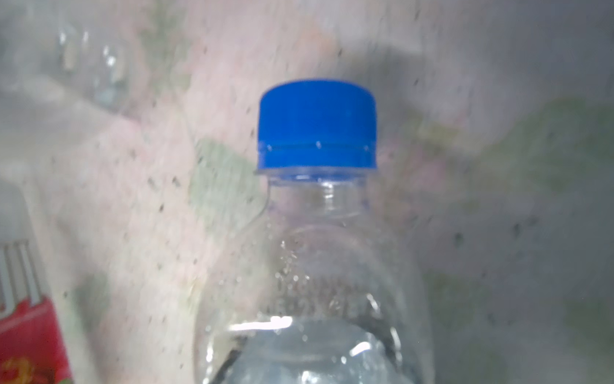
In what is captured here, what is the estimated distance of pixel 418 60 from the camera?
0.293 feet

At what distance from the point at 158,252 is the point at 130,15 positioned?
87 mm

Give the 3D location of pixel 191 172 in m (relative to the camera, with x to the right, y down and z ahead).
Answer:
(-0.046, -0.007, 0.101)

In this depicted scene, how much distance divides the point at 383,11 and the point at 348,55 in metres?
0.02

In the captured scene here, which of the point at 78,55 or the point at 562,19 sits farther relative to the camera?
the point at 78,55

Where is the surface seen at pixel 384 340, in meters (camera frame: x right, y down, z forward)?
(0.024, 0.044, 0.075)

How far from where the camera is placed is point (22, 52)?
10.7 centimetres

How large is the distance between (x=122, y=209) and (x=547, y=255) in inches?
6.56

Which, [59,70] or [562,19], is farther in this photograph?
[59,70]

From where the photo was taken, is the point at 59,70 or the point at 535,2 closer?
the point at 535,2

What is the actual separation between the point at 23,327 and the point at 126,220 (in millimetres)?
49

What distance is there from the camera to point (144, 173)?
0.340 ft

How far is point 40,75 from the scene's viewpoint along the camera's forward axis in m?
0.11

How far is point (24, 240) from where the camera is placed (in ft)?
0.33

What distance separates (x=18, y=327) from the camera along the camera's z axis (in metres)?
0.09

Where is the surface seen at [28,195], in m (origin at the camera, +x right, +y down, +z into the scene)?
(-0.122, 0.002, 0.111)

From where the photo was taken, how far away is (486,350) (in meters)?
0.09

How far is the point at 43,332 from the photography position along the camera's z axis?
3.79 inches

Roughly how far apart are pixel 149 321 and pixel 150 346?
11 millimetres

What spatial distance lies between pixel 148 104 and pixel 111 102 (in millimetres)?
16

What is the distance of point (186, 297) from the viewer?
0.342ft
